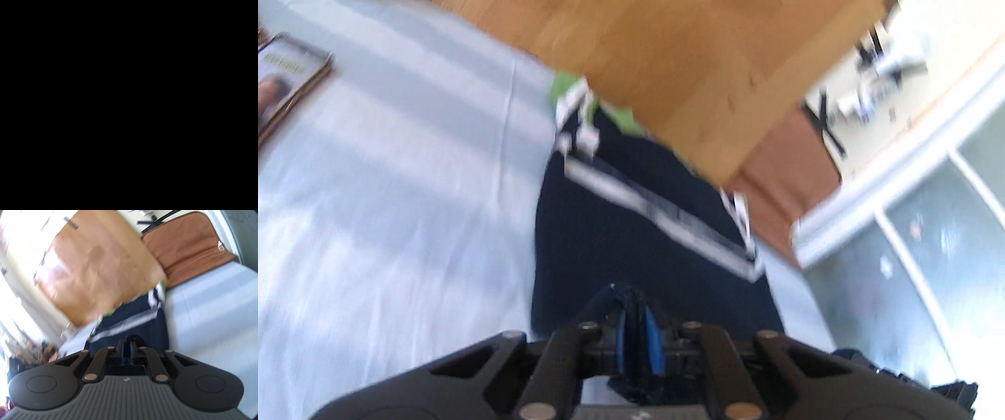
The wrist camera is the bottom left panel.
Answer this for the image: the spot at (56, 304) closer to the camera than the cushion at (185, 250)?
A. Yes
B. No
B
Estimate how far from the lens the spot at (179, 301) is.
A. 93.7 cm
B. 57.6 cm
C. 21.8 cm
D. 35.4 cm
D
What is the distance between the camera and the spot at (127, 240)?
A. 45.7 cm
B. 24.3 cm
A
